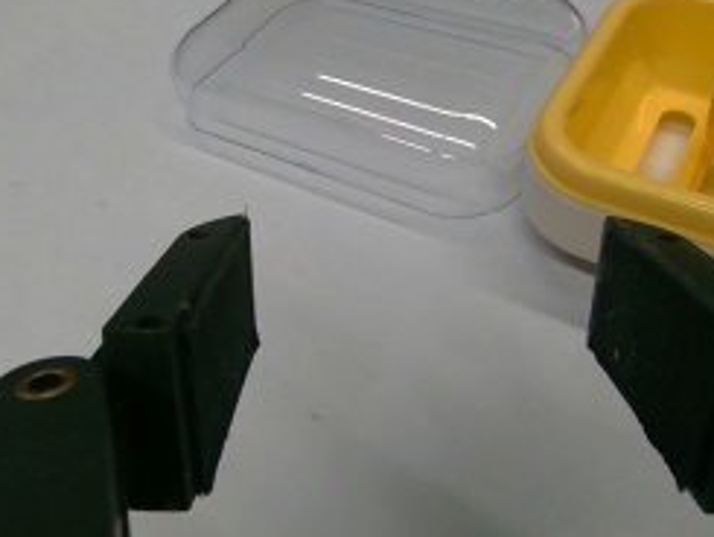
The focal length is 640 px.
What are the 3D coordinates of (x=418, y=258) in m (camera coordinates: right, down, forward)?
(0.017, -0.003, 0.180)

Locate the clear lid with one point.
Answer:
(386, 80)

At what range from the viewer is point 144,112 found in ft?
0.768

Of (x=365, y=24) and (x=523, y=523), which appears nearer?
(x=523, y=523)

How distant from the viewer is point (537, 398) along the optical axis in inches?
5.93

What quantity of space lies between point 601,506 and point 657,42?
0.456 feet

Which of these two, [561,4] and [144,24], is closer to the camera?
[561,4]

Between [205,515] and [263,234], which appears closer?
[205,515]

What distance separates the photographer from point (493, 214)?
186 mm

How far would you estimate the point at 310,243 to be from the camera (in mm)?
187

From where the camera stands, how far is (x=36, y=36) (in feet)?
0.900

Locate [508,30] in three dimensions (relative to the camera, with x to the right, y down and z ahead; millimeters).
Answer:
(59, -92, 239)

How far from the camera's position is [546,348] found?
15.8 centimetres

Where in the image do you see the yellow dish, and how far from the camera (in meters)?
(613,126), 0.183 meters

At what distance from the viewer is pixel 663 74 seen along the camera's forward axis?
19.4 centimetres

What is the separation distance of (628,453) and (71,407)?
12.0 cm

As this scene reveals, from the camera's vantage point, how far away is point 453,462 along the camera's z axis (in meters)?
0.144

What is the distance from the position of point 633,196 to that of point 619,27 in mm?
66

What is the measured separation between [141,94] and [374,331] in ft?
0.460
